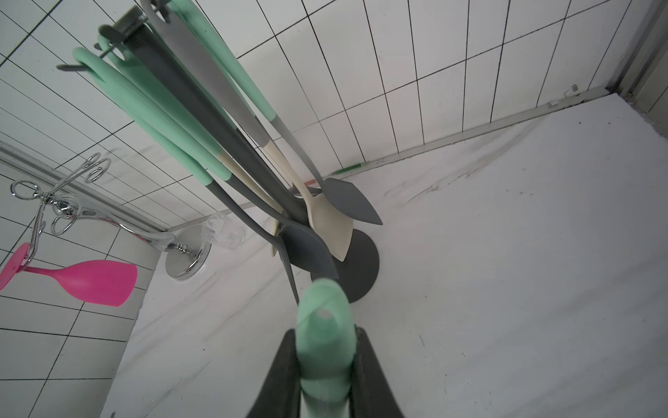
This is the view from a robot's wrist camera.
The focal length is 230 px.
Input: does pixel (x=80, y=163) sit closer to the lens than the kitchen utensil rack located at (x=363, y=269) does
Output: no
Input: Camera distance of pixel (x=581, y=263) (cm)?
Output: roughly 30.7 centimeters
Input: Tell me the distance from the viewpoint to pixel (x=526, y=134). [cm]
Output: roughly 42.1 centimeters
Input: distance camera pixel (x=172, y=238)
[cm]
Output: roughly 61.9 centimeters
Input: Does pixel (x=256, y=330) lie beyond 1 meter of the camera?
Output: no
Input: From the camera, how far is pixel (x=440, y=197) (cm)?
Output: roughly 43.3 centimeters
